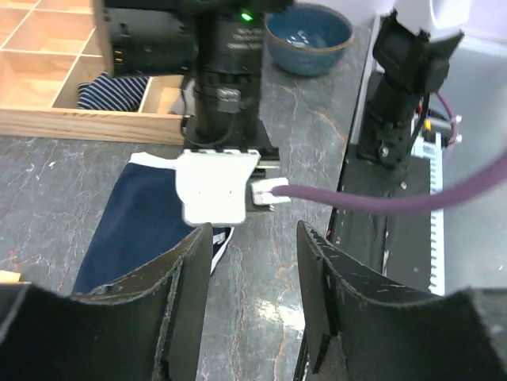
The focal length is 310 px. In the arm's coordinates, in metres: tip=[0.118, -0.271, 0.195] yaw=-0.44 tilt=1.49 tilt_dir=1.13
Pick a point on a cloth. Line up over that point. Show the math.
Cloth: pixel (141, 225)
Going straight down, the gripper lands at: (250, 320)
Gap right in the picture ~ -0.121 m
Gap up in the picture ~ 0.095 m
Picture right, in the arm's axes = (cos(yaw), sin(yaw)) = (cos(-0.44), sin(-0.44)) = (0.905, -0.426)
Picture up, in the arm's axes = (-sin(yaw), cos(yaw)) = (0.426, 0.905)
Move = gap right * picture right + gap up * picture up = -0.121 * (0.905, -0.426) + 0.095 * (0.426, 0.905) = (-0.069, 0.138) m
New position = tip + move = (0.118, -0.271) + (-0.069, 0.138) = (0.049, -0.133) m
Length of the move = sqrt((-0.069)**2 + 0.138**2) = 0.154 m
Lined up before the move (within 0.02 m)? 0.154 >= 0.02, so no
